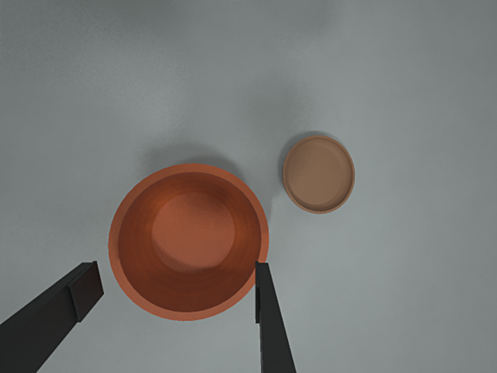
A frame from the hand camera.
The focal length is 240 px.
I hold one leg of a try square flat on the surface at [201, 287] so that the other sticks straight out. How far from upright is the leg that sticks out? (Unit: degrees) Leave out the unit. 57
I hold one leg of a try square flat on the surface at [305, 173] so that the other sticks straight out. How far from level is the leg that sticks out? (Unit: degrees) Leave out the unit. 90
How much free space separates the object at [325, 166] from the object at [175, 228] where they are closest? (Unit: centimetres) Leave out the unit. 3
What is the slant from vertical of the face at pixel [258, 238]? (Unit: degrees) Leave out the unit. 9
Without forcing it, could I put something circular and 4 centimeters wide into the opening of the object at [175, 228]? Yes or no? Yes.
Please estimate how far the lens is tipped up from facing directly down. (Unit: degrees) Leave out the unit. 12
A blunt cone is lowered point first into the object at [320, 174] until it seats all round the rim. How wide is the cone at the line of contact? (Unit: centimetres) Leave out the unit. 5
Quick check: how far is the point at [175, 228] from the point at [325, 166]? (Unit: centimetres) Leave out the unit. 11
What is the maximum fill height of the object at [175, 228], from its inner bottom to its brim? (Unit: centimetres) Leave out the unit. 3
